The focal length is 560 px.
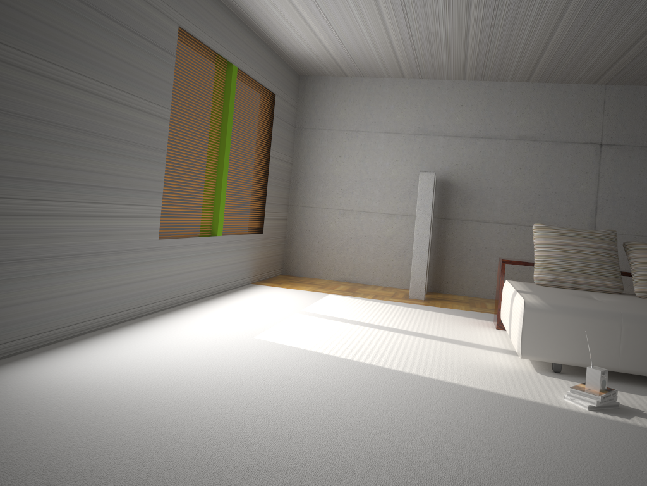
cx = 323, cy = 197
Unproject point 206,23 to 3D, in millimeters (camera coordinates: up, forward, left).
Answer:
(1739, 5553, 1165)

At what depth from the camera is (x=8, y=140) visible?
3250 mm

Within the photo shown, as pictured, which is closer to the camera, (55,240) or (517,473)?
(517,473)

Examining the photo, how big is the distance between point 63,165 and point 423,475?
290 cm

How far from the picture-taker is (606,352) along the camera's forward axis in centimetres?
402

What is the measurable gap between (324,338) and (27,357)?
7.17 feet

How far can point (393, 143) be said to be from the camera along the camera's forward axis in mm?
8433

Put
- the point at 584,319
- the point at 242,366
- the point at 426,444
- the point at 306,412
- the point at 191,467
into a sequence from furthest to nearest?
the point at 584,319
the point at 242,366
the point at 306,412
the point at 426,444
the point at 191,467

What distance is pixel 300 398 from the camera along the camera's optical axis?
3.11 m

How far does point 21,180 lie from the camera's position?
11.1 feet

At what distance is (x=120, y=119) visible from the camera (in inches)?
169

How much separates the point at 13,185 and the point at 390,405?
2.54 m

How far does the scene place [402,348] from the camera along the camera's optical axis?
4.50 meters

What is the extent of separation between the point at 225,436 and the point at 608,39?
564 cm

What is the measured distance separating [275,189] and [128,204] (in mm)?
3680

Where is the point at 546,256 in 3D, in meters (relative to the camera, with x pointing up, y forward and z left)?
(-0.57, 5.42, -2.17)

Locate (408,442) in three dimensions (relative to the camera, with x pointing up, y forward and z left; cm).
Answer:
(-115, 264, -40)

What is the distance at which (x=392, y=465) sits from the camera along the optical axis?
7.81ft

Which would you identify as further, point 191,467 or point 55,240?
point 55,240

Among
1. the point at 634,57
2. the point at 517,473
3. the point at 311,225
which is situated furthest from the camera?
the point at 311,225

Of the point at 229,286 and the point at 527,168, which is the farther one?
the point at 527,168

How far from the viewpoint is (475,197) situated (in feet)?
26.7

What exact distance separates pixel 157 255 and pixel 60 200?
4.59ft
